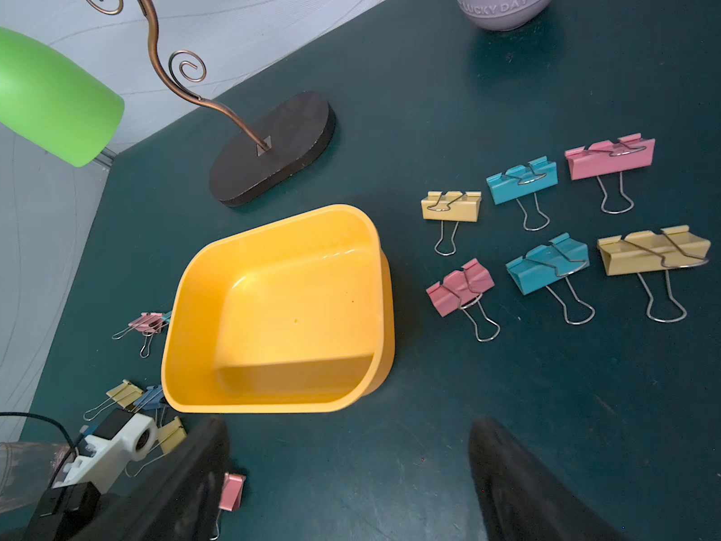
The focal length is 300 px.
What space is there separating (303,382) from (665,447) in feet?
0.908

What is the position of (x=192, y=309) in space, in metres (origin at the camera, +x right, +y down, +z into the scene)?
(-0.202, 0.043, 0.349)

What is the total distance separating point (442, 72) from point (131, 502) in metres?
0.476

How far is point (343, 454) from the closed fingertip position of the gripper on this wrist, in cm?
21.7

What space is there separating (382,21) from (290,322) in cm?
48.1

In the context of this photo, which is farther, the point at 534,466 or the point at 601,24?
the point at 601,24

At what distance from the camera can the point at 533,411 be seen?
24.1cm

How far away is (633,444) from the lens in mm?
215

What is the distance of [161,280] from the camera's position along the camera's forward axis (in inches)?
19.66

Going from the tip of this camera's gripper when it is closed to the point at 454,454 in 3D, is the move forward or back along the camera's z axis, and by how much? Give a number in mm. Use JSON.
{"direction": "forward", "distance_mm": 154}

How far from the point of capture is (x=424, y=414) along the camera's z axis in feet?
0.882

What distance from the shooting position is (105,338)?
50.9cm

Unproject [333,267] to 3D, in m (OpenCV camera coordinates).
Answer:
(-0.033, -0.004, 0.359)

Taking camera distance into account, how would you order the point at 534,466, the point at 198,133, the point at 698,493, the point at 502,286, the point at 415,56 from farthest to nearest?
1. the point at 198,133
2. the point at 415,56
3. the point at 502,286
4. the point at 698,493
5. the point at 534,466

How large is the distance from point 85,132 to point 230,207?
21.6 cm

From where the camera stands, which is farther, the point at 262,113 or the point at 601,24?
the point at 262,113

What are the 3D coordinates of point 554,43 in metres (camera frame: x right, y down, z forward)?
(0.215, -0.237, 0.352)

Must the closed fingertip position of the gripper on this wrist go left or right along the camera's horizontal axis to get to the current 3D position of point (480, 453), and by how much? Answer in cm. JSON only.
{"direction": "right", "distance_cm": 4.5}

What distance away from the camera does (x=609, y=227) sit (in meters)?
0.265

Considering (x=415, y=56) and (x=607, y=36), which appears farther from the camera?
(x=415, y=56)

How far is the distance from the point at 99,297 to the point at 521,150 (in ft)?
2.439

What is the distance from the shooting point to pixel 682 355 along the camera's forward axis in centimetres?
22.1

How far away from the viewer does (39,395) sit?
0.531 metres

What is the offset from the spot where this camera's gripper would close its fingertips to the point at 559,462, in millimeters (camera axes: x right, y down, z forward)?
(144, 76, 129)

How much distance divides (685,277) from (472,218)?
5.97 inches

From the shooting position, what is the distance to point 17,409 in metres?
0.512

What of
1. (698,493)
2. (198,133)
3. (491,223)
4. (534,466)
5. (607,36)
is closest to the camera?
(534,466)
